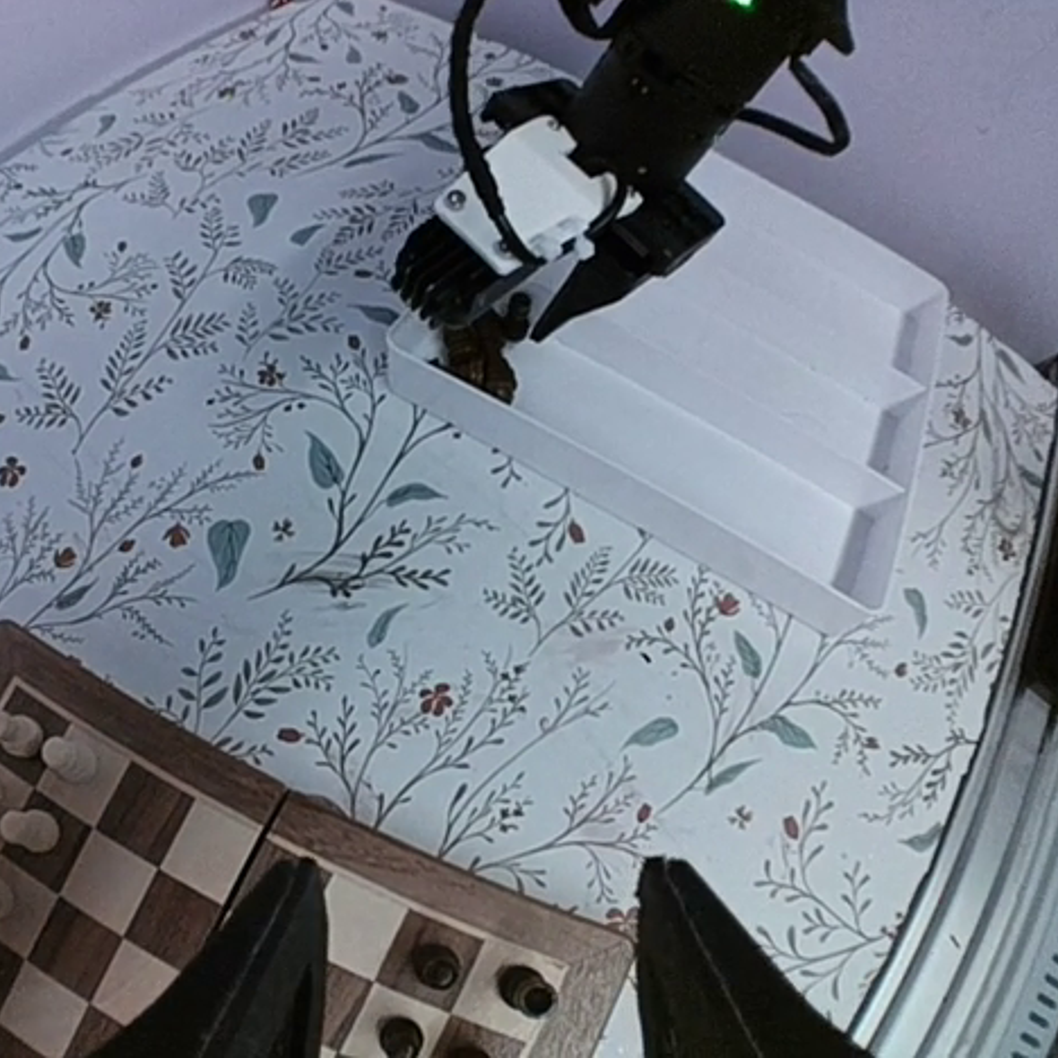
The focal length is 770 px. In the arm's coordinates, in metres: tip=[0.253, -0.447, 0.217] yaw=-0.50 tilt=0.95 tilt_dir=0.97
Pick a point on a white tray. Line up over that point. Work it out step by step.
White tray: at (740, 412)
Where the gripper would land: (415, 892)
Gap right in the image ~ 0.166 m
Gap up in the image ~ 0.233 m
Image right, in the arm's axes = (cos(yaw), sin(yaw)) = (cos(-0.50), sin(-0.50)) = (0.878, -0.479)
Image up, in the arm's axes = (-sin(yaw), cos(yaw)) = (0.479, 0.878)
Move = gap right * image right + gap up * image up = 0.166 * (0.878, -0.479) + 0.233 * (0.479, 0.878) = (0.257, 0.125) m
New position = tip + move = (0.253, -0.447) + (0.257, 0.125) = (0.510, -0.322) m
Distance to move = sqrt(0.257**2 + 0.125**2) = 0.286 m
Already lined up (within 0.02 m)? 0.286 >= 0.02, so no
